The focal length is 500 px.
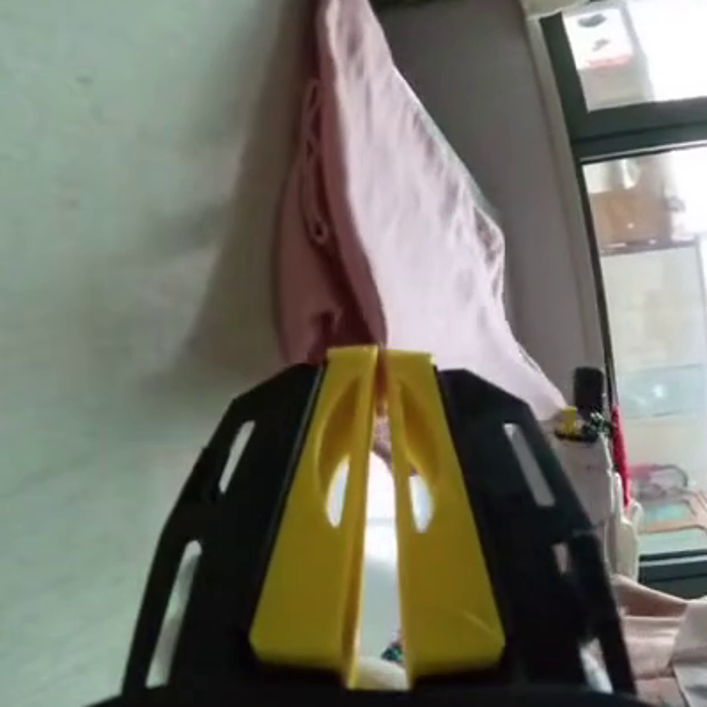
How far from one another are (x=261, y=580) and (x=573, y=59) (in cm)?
158.7

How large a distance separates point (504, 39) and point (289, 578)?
4.286 ft

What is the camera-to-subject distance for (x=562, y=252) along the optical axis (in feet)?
3.416

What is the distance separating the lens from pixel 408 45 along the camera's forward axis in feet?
3.734

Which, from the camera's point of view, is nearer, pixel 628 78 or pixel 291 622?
pixel 291 622

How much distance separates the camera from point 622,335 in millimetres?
1370

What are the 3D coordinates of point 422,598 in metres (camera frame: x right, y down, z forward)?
(0.010, 0.036, 0.067)

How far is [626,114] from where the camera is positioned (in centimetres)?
117.8

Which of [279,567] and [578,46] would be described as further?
[578,46]

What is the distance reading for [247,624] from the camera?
64 millimetres

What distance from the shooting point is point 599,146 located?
1.224m

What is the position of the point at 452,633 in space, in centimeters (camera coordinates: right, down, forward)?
(1.3, 3.9, 6.1)

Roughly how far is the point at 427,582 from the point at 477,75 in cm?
126.3

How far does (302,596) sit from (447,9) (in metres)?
1.389

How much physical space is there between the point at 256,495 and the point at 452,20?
1349 millimetres

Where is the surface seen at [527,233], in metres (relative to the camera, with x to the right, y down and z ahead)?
(0.395, -0.277, 1.070)

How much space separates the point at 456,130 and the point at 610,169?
52.7 centimetres

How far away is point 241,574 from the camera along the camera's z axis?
70mm

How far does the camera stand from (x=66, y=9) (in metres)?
0.135

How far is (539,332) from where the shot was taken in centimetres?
108.2
